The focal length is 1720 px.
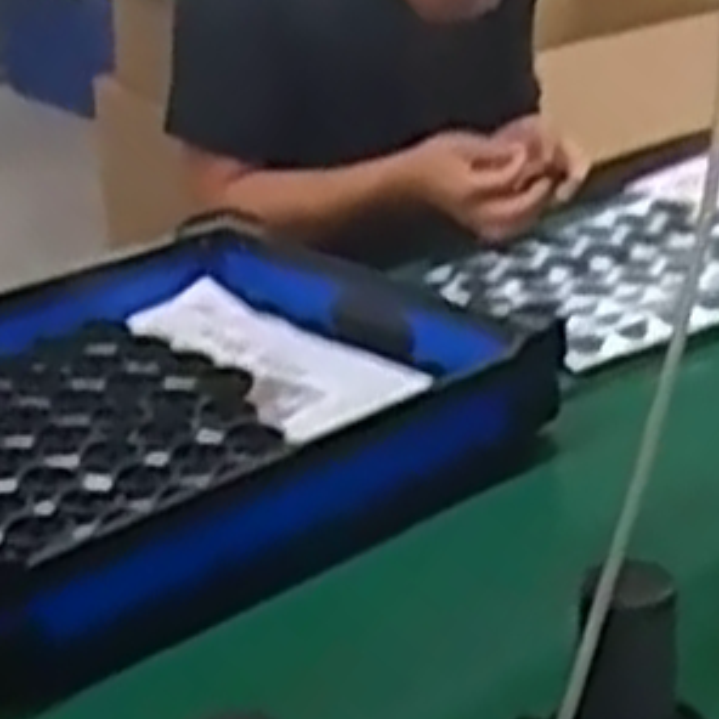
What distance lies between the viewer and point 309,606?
49.25 inches

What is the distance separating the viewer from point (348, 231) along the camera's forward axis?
1.97 metres

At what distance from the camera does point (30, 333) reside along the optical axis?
1.62 m

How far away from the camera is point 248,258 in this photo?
1767 mm

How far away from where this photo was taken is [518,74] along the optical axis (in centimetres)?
211.3

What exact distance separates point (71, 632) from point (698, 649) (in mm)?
425

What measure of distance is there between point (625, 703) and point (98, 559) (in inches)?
15.40

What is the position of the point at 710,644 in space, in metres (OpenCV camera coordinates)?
(0.241, 0.195, 1.155)

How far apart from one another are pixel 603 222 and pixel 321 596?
2.766 ft

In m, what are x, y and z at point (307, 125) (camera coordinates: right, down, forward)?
(-0.058, -0.261, 1.985)

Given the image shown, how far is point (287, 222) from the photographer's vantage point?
1.95m

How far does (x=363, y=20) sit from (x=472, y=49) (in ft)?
0.54

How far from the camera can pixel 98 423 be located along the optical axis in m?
1.47

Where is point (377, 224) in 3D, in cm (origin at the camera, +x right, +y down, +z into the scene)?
(2.1, -14.9, 195.5)

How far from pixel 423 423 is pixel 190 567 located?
0.26 meters

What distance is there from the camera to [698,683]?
1122mm

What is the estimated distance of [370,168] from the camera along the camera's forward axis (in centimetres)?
197.2

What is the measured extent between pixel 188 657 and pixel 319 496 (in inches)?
7.01
